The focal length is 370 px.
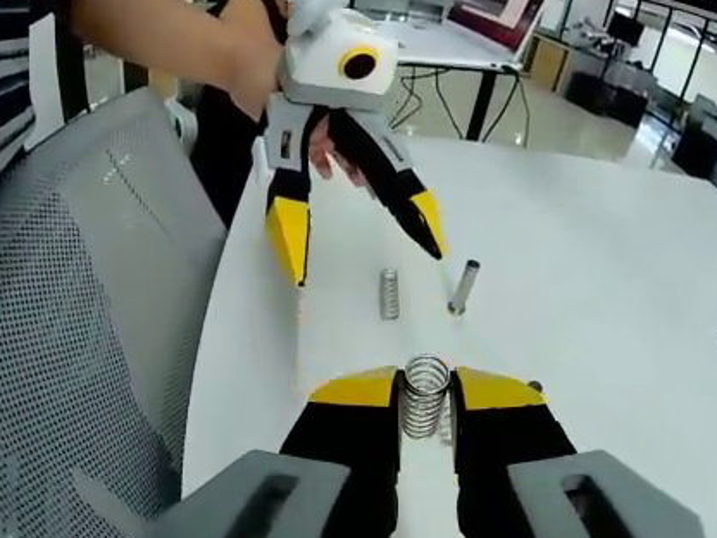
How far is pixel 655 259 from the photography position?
17.96 inches

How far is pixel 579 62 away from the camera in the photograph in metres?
3.416

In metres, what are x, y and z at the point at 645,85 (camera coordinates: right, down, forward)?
(3.771, -2.374, 3.285)

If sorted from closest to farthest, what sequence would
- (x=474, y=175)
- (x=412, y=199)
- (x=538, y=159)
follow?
1. (x=412, y=199)
2. (x=474, y=175)
3. (x=538, y=159)

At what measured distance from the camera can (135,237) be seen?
26.0cm

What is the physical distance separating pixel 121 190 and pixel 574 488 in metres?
0.322

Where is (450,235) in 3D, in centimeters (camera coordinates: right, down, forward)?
(11.3, -4.1, 43.7)

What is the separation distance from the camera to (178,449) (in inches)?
9.24

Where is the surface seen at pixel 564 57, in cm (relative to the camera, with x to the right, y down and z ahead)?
(252.5, -261.8, 347.8)

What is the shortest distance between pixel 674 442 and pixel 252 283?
43.8 cm

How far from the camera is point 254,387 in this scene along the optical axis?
0.260 meters

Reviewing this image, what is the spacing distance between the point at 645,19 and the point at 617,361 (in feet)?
20.210

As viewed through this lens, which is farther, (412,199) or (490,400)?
(412,199)

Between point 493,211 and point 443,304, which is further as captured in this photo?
point 493,211

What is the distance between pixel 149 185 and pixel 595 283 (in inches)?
20.02

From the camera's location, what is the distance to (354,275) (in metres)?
0.365

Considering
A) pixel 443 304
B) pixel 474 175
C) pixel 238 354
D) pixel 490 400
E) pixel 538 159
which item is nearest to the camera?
pixel 490 400

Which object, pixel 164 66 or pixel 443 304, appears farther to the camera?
pixel 443 304

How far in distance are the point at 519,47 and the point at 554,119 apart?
10.768 ft

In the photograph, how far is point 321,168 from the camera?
0.300 m

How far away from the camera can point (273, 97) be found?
0.227m

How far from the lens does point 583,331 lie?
13.04 inches

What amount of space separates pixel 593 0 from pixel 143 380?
20.933 feet
